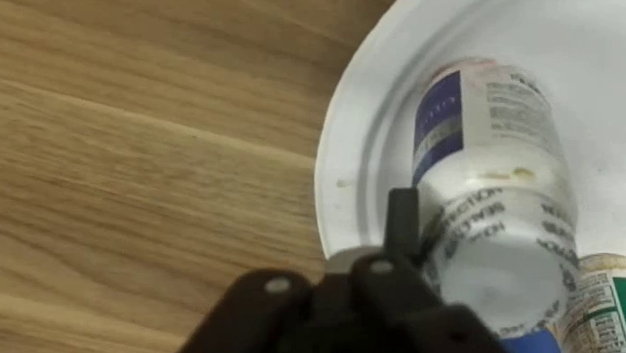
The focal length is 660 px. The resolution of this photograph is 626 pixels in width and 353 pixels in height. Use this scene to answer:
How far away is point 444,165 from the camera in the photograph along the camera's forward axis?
0.17 m

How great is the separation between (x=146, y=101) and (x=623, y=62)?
16.9cm

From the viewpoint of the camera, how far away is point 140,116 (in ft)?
0.84

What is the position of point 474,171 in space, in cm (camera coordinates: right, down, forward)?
(4.0, -0.1, 15.7)

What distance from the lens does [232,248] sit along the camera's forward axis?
27.8cm

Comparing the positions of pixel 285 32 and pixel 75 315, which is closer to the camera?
pixel 285 32

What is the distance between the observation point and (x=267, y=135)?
0.815 feet

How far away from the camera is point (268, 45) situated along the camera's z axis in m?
0.23

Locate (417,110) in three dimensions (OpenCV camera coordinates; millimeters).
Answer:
(35, -22, 218)

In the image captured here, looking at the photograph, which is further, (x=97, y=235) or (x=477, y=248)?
(x=97, y=235)

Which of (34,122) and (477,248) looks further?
(34,122)

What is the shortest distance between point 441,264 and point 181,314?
0.17 metres

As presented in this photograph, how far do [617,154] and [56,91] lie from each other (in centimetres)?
20.5

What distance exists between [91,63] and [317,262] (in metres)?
0.11

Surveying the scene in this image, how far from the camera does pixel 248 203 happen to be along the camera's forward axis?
26.6 centimetres

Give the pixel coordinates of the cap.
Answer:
(505,286)

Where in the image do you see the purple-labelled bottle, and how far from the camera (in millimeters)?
(496,145), 161 millimeters

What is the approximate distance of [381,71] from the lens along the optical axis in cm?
20.4

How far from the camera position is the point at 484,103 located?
0.593 ft
